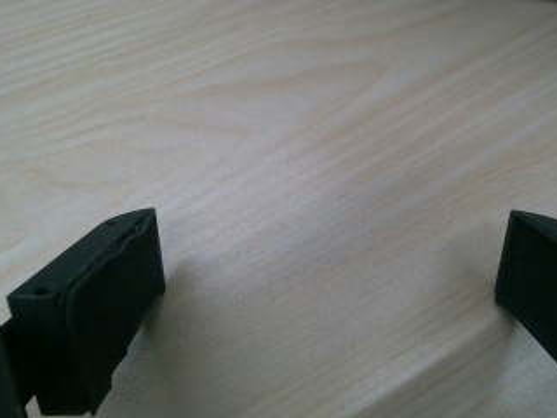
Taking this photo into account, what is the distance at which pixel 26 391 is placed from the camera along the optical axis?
0.062 metres

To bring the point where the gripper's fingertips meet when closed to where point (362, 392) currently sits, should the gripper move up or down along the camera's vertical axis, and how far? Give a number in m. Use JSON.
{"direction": "down", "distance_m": 0.035}

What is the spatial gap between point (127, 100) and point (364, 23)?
0.304 ft

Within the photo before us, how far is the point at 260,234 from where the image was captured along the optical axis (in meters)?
0.107

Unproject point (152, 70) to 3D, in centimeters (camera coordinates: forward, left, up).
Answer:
(13.8, 4.5, 5.0)

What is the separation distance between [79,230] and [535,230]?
114 millimetres

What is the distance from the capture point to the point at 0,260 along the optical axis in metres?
0.108

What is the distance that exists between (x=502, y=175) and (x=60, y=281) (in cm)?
11.7

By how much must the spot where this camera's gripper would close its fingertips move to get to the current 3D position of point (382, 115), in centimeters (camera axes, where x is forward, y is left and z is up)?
(1.1, -2.0, 3.8)

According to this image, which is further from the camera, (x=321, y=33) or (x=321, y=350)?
(x=321, y=33)

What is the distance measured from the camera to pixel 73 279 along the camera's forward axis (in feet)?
0.209

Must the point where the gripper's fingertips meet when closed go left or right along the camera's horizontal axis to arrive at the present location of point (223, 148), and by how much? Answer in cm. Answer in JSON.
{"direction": "left", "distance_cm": 3.2}

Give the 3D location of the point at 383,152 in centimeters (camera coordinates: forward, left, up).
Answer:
(11.7, -3.3, 1.8)

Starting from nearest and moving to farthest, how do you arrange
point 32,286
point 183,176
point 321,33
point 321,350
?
point 32,286 < point 321,350 < point 183,176 < point 321,33

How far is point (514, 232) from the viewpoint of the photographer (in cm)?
7.8

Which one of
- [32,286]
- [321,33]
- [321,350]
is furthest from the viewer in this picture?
[321,33]

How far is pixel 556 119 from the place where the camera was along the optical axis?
0.120 m

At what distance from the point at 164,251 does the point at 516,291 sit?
88 mm

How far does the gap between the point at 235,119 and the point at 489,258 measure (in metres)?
0.088

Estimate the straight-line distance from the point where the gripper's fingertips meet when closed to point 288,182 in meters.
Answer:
0.020

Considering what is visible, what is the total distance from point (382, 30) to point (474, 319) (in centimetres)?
10.9

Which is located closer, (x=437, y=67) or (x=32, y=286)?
(x=32, y=286)

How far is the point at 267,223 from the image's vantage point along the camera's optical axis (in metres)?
0.108

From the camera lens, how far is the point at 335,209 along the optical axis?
109mm

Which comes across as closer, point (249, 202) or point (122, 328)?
point (122, 328)

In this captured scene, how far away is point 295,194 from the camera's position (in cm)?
11.2

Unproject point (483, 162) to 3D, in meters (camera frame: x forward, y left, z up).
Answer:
(0.114, -0.063, 0.014)
